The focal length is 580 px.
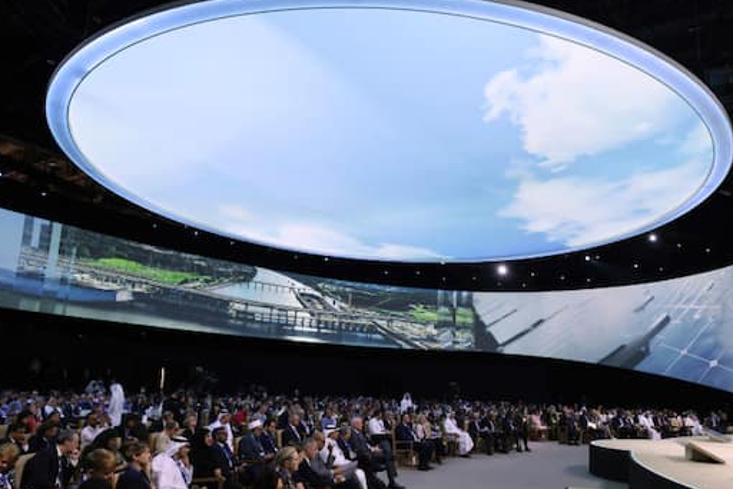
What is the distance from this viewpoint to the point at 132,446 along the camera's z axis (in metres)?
4.62

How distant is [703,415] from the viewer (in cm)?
1602

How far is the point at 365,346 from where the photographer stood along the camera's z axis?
1939 centimetres

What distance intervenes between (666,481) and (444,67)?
14.9 feet

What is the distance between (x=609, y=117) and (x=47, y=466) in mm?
6240

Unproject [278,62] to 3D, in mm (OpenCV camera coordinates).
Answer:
(-790, -1678, 5669)

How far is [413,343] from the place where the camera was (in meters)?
19.6

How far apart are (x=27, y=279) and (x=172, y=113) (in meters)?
8.85

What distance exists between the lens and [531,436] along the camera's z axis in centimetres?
1727

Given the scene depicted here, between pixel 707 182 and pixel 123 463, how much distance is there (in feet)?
27.5

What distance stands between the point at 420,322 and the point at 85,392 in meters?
9.98

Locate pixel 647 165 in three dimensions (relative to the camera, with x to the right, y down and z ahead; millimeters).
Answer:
(3794, -1076, 7554)

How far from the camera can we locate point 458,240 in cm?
1152

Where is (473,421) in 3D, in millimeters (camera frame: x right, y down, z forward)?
(2687, 4456, 14192)

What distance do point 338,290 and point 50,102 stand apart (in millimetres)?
12439

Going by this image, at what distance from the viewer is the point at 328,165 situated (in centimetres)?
787

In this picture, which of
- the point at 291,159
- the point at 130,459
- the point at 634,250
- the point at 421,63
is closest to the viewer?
the point at 130,459

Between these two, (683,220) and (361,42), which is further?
(683,220)

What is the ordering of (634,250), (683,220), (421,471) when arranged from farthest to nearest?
(634,250) → (683,220) → (421,471)

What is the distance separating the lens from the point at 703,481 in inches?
204

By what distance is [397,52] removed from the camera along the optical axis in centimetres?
543

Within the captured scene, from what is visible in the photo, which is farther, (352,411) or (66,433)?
(352,411)

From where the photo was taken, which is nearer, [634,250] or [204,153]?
[204,153]
